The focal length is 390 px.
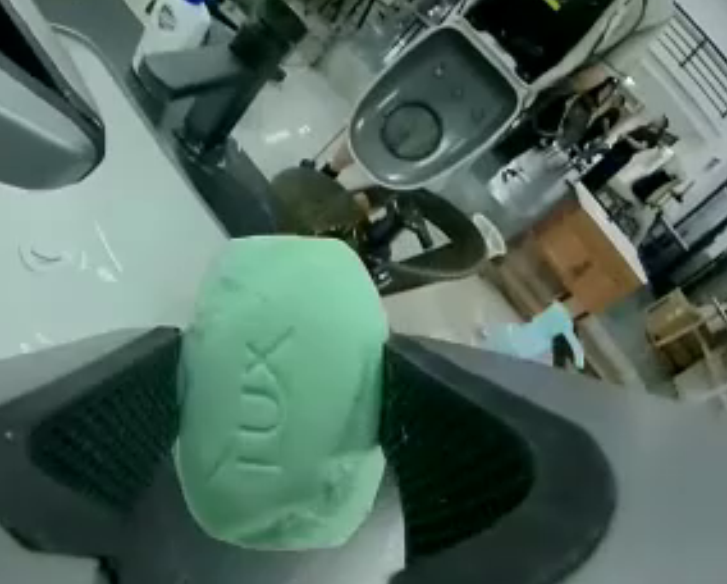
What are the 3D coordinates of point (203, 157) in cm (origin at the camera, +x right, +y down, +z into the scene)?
(-16.6, -13.3, 36.3)

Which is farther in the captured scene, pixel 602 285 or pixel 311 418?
pixel 602 285

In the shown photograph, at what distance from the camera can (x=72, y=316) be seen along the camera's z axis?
24.4cm

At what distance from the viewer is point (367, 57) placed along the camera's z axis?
2.529m

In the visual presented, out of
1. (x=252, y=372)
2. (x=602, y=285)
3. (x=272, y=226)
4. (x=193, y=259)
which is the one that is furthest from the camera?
(x=602, y=285)

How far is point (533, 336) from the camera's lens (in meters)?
0.259

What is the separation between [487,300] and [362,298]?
2387mm

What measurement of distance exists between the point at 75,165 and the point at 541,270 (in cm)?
267.3

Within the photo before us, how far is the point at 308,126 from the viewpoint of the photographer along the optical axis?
204.2 centimetres

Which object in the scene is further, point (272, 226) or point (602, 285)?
point (602, 285)

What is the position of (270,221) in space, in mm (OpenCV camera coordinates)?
(-97, -71, 396)

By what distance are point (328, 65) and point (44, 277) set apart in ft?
9.054

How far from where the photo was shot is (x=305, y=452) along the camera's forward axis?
9.2cm

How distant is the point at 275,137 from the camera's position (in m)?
1.792

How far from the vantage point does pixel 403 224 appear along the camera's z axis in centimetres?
31.2

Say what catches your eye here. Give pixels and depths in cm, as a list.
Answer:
- soap (280, 390): 8.9 cm

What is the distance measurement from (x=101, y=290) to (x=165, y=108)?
8.68 inches

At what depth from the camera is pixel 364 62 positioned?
243.7 centimetres
